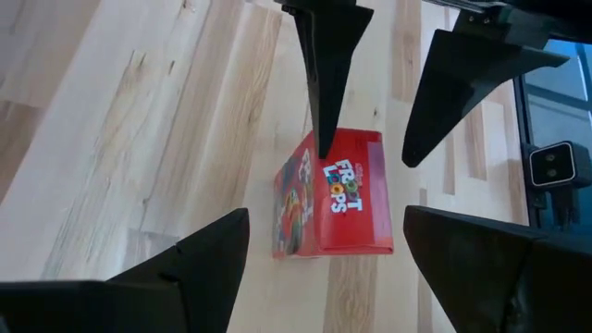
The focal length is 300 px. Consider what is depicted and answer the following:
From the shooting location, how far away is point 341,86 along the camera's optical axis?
0.430 ft

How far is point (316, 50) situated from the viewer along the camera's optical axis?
120 mm

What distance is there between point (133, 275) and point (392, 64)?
0.369 metres

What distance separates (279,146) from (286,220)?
3.77 inches

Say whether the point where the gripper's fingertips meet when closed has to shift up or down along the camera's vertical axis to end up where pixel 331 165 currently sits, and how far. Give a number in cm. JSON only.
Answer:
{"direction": "up", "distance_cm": 2.1}

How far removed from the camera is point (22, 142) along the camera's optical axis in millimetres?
239

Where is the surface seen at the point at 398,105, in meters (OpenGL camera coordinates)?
(0.115, 0.073, -0.346)

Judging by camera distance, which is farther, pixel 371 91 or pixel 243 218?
pixel 371 91

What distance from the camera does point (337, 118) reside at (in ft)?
0.462

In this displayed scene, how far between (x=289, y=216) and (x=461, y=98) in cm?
12.9

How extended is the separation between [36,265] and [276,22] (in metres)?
0.315

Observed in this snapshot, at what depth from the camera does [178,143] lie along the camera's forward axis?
271mm

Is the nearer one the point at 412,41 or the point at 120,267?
the point at 120,267

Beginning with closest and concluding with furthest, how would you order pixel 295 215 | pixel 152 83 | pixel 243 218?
pixel 243 218, pixel 295 215, pixel 152 83

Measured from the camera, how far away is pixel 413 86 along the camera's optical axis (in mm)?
362

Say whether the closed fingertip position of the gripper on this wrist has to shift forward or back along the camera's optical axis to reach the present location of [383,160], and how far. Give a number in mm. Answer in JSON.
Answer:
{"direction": "forward", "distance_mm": 68}

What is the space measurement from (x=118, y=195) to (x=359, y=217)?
0.656 ft

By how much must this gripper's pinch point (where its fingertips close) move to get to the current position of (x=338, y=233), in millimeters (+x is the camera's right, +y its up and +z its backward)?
(10, -14, -46)

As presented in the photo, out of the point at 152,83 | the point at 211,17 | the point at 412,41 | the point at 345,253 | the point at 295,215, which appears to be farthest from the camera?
the point at 412,41

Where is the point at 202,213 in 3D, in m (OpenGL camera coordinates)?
(-0.083, -0.038, -0.258)

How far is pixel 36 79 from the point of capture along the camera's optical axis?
25.6 cm

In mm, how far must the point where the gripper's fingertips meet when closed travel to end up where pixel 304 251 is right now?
66

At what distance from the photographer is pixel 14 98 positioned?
0.247 meters

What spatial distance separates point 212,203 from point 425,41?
1.112 feet

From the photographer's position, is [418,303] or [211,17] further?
[211,17]

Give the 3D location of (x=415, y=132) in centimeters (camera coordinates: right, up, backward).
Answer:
(6.4, 2.0, -16.4)

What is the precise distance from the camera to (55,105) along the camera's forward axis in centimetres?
25.3
